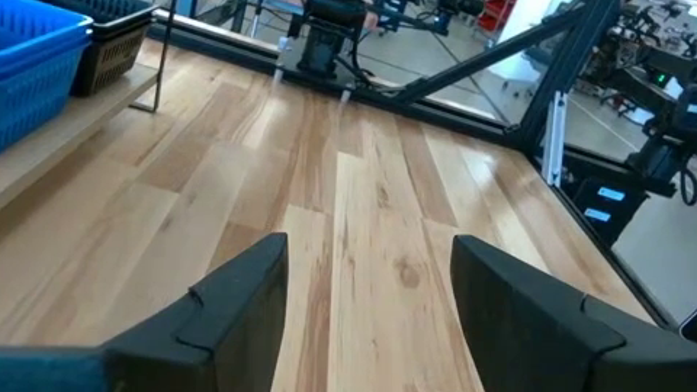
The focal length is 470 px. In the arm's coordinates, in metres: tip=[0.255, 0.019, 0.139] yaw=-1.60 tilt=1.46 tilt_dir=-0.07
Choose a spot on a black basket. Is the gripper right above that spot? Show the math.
Black basket: at (115, 5)
Where the gripper would land: below the picture
Offset right in the picture ~ -0.210 m
Offset up in the picture ~ 0.369 m
Picture right, in the arm's axes = (cos(yaw), sin(yaw)) = (cos(-1.60), sin(-1.60)) = (-0.029, -1.000)
Picture up, in the arm's axes = (-sin(yaw), cos(yaw)) = (1.000, -0.029)
Move = offset right * picture right + offset up * picture up = -0.210 * (-0.029, -1.000) + 0.369 * (1.000, -0.029) = (0.375, 0.199) m
New position = tip + move = (0.255, 0.019) + (0.375, 0.199) = (0.630, 0.218) m
Length of the move = sqrt(0.375**2 + 0.199**2) = 0.425 m
Lined up (within 0.02 m)? 0.425 >= 0.02, so no
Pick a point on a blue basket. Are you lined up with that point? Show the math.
Blue basket: at (21, 70)
Where the gripper would land: below the picture
Offset right in the picture ~ -0.178 m
Offset up in the picture ~ 0.169 m
Picture right, in the arm's axes = (cos(yaw), sin(yaw)) = (cos(-1.60), sin(-1.60)) = (-0.029, -1.000)
Picture up, in the arm's axes = (-sin(yaw), cos(yaw)) = (1.000, -0.029)
Move = offset right * picture right + offset up * picture up = -0.178 * (-0.029, -1.000) + 0.169 * (1.000, -0.029) = (0.174, 0.173) m
New position = tip + move = (0.255, 0.019) + (0.174, 0.173) = (0.429, 0.192) m
Length of the move = sqrt(0.174**2 + 0.173**2) = 0.245 m
Lined up (within 0.02 m)? 0.245 >= 0.02, so no
